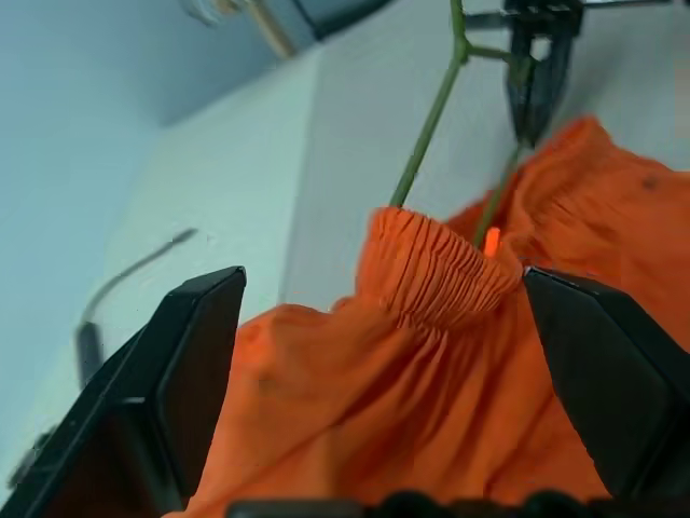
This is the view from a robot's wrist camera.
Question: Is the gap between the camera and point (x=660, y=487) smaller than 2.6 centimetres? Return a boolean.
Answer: false

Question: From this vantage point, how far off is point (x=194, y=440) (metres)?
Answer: Estimated at 0.07 metres.

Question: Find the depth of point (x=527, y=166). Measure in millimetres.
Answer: 271 millimetres.

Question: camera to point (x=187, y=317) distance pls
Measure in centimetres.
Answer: I'd estimate 7 centimetres.

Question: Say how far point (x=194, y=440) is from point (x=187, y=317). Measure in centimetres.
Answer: 2 centimetres

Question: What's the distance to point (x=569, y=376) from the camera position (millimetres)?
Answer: Looks like 86 millimetres.

